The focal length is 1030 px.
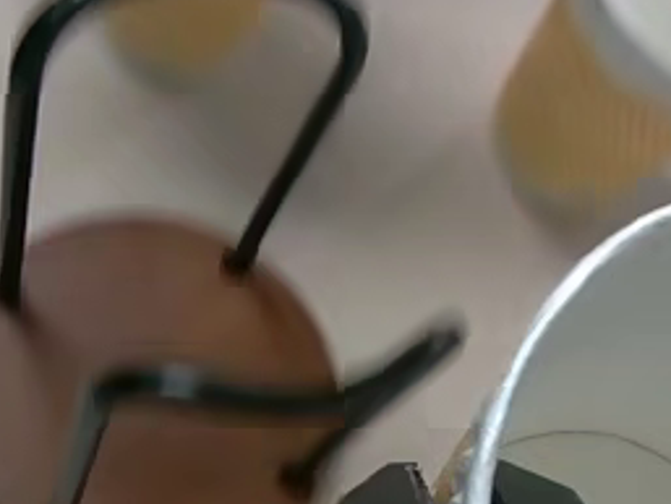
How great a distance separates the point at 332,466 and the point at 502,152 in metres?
0.13

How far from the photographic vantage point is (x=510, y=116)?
13.70 inches

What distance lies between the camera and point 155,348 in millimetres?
280

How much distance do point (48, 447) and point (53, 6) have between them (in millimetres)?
121

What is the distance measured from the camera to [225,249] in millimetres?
301

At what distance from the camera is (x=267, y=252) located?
31.4cm

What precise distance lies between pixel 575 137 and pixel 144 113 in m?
0.13

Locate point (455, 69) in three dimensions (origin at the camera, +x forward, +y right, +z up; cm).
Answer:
(37.1, 4.2, 6.3)

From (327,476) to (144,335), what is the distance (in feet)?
0.21

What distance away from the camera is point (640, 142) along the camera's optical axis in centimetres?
31.7

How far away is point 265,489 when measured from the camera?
10.71 inches

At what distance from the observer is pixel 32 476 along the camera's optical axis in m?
0.25

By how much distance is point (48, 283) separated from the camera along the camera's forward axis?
0.28 metres

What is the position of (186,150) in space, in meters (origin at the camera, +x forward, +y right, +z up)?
(0.321, -0.045, 0.030)

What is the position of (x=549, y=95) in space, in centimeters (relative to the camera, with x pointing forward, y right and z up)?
(32.4, 6.6, 4.7)

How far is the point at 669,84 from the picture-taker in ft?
0.96

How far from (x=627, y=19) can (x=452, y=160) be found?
0.08 m

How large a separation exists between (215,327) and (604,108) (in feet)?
0.43
